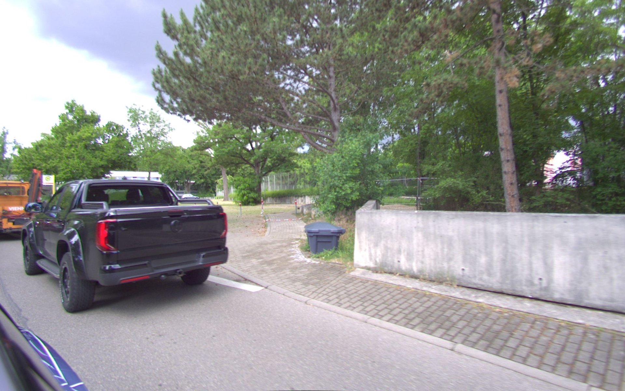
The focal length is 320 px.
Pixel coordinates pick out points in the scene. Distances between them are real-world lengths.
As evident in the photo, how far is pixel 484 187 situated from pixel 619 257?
933 cm

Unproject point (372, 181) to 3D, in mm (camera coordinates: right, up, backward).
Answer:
(2166, 433, -10811)

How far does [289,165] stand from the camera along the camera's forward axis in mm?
32815

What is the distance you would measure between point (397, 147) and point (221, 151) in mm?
21491

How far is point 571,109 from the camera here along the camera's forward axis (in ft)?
41.3

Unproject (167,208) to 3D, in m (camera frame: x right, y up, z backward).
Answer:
(-1.57, -0.16, -3.66)

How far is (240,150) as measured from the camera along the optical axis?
112ft

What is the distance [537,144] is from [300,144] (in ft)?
71.9

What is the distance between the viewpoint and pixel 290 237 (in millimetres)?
9270

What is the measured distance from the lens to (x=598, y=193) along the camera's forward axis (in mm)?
12744

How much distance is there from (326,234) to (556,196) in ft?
31.8

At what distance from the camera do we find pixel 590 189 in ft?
41.8

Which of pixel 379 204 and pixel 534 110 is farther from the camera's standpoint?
pixel 534 110

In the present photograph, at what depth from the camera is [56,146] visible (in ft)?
112

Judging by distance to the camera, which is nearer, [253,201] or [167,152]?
[253,201]

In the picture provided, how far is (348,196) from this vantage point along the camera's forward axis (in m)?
9.91

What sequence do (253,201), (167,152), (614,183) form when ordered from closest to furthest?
(614,183)
(253,201)
(167,152)

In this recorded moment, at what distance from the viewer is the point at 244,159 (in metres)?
35.6

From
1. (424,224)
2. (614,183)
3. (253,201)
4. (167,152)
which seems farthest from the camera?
(167,152)

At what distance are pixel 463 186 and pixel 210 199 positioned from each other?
37.2 ft

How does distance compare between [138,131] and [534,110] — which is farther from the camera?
[138,131]

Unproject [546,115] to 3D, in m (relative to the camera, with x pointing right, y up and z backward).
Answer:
(9.25, 2.98, -12.59)

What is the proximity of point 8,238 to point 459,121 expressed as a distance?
756 inches
